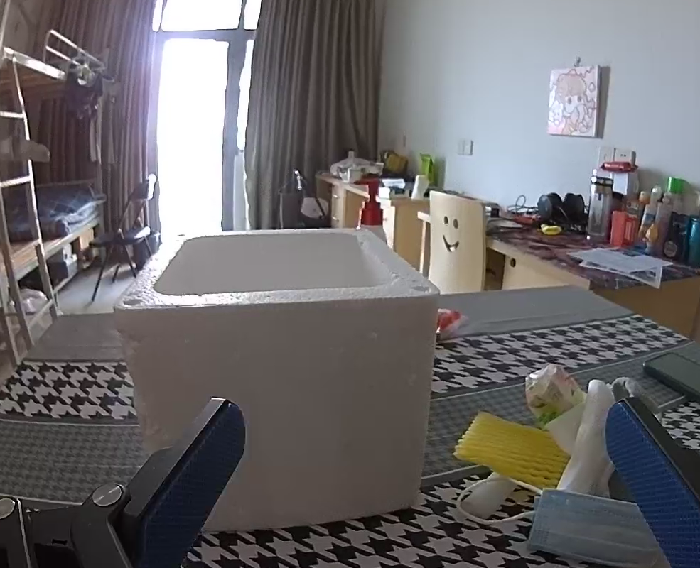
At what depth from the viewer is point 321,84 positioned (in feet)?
11.952

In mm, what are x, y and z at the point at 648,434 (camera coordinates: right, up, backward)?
(64, -34, -76)

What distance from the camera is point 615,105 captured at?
4.278ft

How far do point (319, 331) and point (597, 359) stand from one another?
42.4cm

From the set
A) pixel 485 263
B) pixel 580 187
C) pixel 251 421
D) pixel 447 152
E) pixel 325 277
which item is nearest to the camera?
pixel 251 421

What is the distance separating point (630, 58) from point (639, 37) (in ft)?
0.306

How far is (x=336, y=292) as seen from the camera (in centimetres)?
22.4

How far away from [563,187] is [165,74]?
3441 mm

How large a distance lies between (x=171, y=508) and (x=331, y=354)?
0.153 metres

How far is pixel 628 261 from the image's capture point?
100.2cm

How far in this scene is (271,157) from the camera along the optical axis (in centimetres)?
371.2

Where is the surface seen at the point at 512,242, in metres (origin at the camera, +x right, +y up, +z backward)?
(0.456, 0.118, -1.178)

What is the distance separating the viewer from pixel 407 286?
239 millimetres

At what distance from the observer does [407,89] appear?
3169 millimetres

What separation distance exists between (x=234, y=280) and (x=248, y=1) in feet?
13.334

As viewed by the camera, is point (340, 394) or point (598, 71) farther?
point (598, 71)

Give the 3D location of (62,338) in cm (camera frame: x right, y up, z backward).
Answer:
(-40.0, -7.4, -50.4)

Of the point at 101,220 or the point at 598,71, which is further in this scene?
the point at 101,220

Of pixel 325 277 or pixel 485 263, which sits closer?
pixel 325 277

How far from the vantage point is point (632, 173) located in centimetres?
123.6

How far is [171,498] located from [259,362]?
0.144 m

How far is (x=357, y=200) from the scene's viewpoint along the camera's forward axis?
2.792 meters

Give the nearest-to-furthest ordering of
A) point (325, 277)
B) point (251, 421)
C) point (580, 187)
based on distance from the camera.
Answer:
point (251, 421)
point (325, 277)
point (580, 187)
